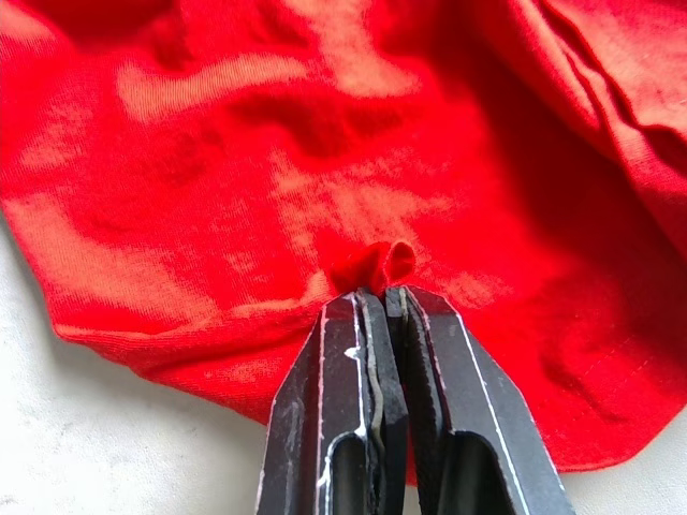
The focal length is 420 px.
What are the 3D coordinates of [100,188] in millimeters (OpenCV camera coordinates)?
(-59, -17, 103)

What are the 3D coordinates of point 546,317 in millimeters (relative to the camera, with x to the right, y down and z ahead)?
(50, 15, 103)

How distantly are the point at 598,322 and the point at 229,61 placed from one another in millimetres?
112

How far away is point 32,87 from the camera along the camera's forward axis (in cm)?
10.5

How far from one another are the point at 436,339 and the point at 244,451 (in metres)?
0.058

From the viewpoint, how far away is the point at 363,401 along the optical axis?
0.061 m

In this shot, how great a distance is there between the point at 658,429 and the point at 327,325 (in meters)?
0.082

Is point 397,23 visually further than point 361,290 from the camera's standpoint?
Yes

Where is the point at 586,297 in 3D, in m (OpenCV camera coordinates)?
(0.061, 0.010, 0.105)

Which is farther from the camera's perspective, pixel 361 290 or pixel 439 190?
pixel 439 190

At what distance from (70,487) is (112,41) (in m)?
0.114

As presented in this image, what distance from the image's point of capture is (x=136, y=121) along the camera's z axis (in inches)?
4.08

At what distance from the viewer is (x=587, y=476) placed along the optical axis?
0.095 m

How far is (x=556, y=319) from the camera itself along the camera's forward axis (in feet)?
0.338

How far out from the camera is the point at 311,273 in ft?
0.332

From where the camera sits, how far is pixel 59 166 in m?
0.104

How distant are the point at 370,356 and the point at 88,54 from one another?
0.105m

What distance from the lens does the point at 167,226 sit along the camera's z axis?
0.344ft

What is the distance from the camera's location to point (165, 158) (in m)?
0.104

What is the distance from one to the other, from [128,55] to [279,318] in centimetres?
7.8
